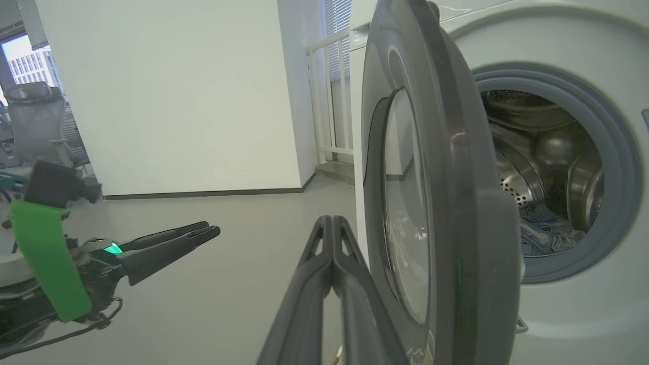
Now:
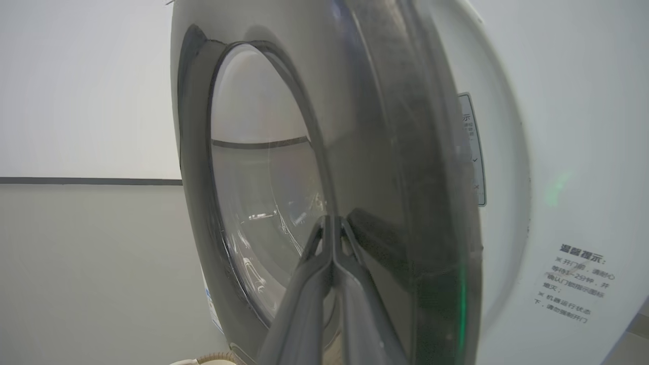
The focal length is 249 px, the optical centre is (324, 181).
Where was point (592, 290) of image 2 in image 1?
out of view
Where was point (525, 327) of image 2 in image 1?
out of view
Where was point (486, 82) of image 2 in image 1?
out of view
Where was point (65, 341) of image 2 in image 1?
[265, 303]
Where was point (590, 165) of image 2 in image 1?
out of view
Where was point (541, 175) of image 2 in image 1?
out of view
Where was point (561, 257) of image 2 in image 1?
out of view
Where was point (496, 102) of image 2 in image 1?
out of view
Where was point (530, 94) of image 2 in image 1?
out of view
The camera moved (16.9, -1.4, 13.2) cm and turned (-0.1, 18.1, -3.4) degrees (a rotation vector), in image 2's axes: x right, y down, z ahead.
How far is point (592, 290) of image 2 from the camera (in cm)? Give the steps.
In image 1: out of view, so can't triangulate
Depth ≈ 13.0 cm
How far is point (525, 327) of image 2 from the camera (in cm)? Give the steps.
In image 1: out of view, so can't triangulate
Depth ≈ 15.5 cm
